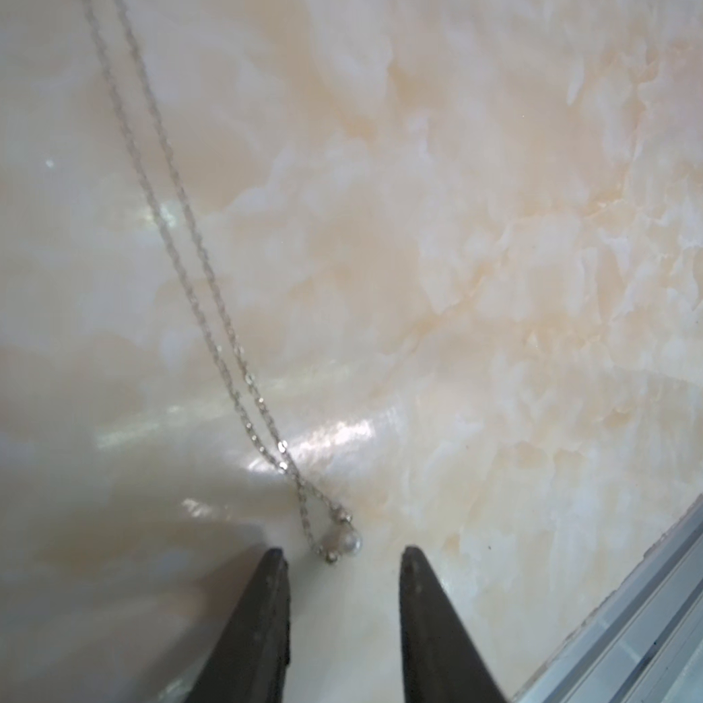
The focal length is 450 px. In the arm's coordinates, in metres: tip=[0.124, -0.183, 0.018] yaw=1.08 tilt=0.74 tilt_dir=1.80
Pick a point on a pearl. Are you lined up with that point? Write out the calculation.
Pearl: pixel (345, 542)
Where the gripper would land if it went straight down: (319, 553)
Gap right in the picture ≈ 0.006 m
Gap up in the picture ≈ 0.001 m
Picture right, in the arm's axes = (cos(yaw), sin(yaw)) = (cos(1.08), sin(1.08)) = (0.471, 0.882)
Picture up, in the arm's axes = (-sin(yaw), cos(yaw)) = (-0.882, 0.471)
Move = gap right × picture right + gap up × picture up = 0.006 × (0.471, 0.882) + 0.001 × (-0.882, 0.471) = (0.002, 0.006) m
New position = tip + move = (0.124, -0.183) + (0.002, 0.006) = (0.126, -0.177) m
Distance to move = √(0.002² + 0.006²) = 0.006 m
Lined up (within 0.02 m)? 0.006 < 0.02, so yes
